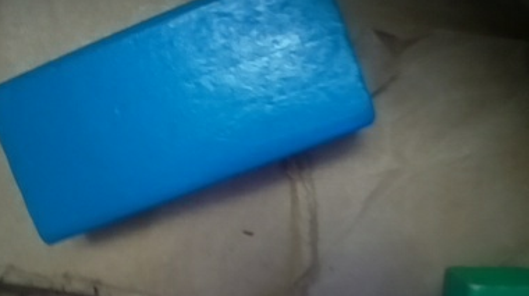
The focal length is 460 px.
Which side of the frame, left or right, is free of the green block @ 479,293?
left
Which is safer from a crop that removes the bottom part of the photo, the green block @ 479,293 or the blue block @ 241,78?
the blue block
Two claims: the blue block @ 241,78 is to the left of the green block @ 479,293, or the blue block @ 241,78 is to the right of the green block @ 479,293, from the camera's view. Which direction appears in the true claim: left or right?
left
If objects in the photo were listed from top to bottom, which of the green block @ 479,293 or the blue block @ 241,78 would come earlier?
the blue block
